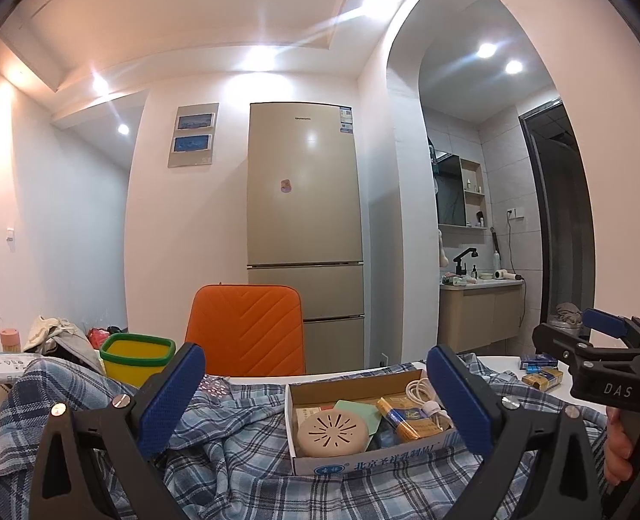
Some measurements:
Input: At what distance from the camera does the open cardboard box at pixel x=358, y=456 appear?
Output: The camera is 8.3 in from the open cardboard box at pixel x=358, y=456.
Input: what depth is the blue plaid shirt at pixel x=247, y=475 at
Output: Looks like 7.6 in.
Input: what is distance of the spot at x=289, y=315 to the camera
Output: 26.9 in, roughly.
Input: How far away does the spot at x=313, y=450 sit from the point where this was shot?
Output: The camera is 8.8 in from the spot at x=313, y=450.
